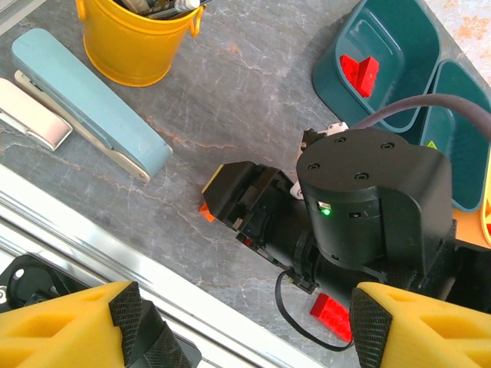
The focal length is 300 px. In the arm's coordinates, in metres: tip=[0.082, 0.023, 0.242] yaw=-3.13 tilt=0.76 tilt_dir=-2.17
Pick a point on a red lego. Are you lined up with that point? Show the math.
Red lego: at (327, 310)
Spot straight below the gripper: (137, 252)
Error right in the image ≈ 0.228 m
Error up in the image ≈ -0.082 m
Image right, in the arm's axes = (cos(yaw), sin(yaw)) = (cos(-3.13), sin(-3.13)) = (-1.000, -0.012)
Image up, in the arm's axes = (-sin(yaw), cos(yaw)) = (0.012, -1.000)
Move = error right · image right + error up · image up = 0.228 · (-1.000, -0.012) + (-0.082) · (0.012, -1.000) = (-0.229, 0.079) m
Target = tip + move = (0.082, 0.023) + (-0.229, 0.079) = (-0.147, 0.102) m
Distance to move = √((-0.229)² + 0.079²) = 0.242 m
Lined up (within 0.02 m)? 0.242 ≥ 0.02, so no
